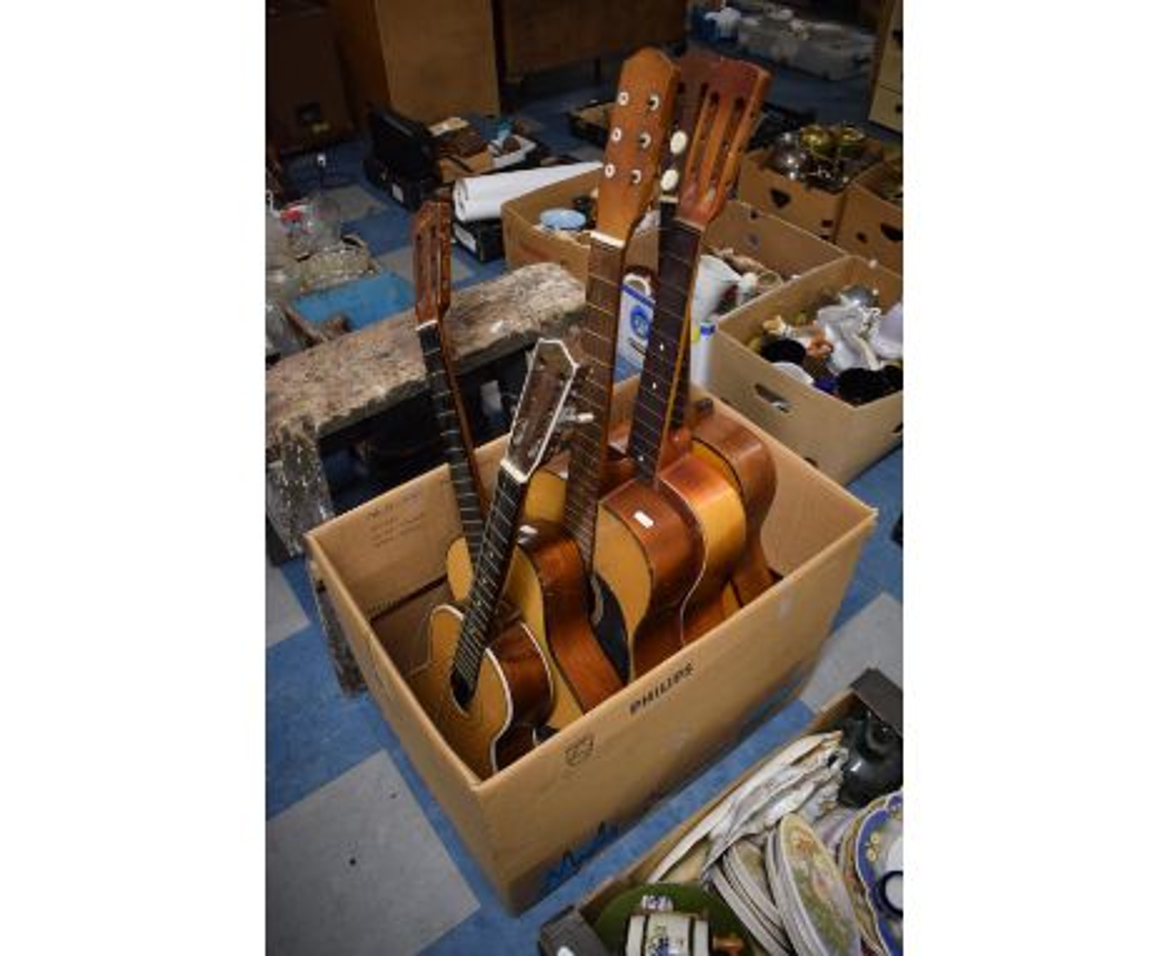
Question: what is distance of point 544,301 to the camera
Round it.
Answer: 6ft or so.

Question: Compute the depth of the guitar neck at 594,394 in camera coordinates. Round it.
Answer: 5ft or so.

Question: Is the wooden guitar body at 706,519 in excess of 7ft from the lens? Answer yes or no.
Answer: No.

Question: how far away is the acoustic guitar at 601,326 from the camera in this shot
Round it.
Answer: I'd say 4ft.

Question: Looking at this photo, is the wooden plank farther from the camera than the sunburst acoustic guitar at 539,541? Answer yes or no.
Answer: Yes.

Question: How far is the acoustic guitar at 601,326 located from the wooden guitar body at 706,519? Round it.
Answer: Roughly 1ft.

Question: I'm checking: point 661,369 further than 10ft from the camera? Answer yes or no.
Answer: No.

Question: distance camera point 869,304
Round it.
Answer: I'd estimate 8ft.

